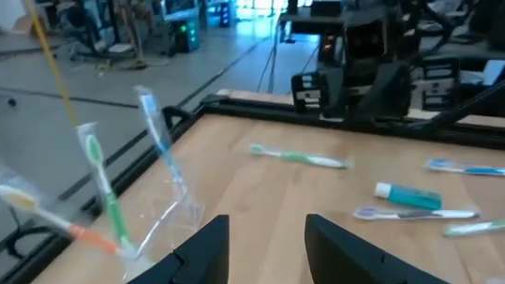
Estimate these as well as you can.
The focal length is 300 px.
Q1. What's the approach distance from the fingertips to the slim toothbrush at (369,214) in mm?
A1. about 298 millimetres

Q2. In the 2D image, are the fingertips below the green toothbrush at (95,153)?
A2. yes

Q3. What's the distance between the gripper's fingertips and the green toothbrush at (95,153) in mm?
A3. about 272 millimetres

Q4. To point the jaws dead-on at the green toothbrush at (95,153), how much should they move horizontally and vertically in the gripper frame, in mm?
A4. 163 millimetres left and 37 millimetres down

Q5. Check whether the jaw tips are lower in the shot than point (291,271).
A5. no

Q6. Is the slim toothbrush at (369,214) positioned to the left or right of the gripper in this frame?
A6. right

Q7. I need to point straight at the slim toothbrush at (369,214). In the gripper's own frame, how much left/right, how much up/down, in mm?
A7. 181 millimetres right and 153 millimetres down

